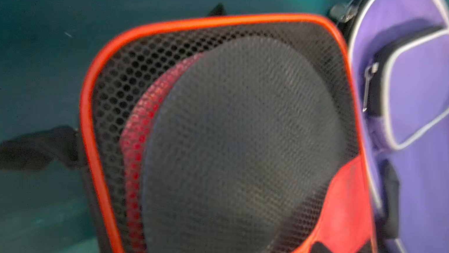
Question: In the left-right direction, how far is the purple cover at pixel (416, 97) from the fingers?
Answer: 18 cm right

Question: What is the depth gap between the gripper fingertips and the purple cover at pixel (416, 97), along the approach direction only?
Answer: 11 cm

